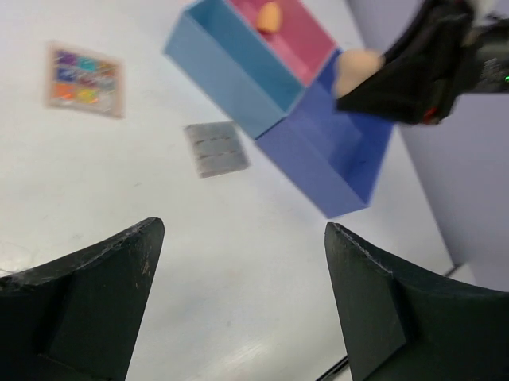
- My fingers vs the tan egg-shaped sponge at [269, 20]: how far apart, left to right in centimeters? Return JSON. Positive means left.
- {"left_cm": -2.5}
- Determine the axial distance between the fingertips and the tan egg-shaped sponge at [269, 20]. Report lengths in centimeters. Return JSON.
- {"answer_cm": 42.7}
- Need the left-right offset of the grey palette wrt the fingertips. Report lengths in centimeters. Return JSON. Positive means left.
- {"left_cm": 3.9}
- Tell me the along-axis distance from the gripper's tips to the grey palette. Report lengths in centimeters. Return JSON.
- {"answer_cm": 20.0}
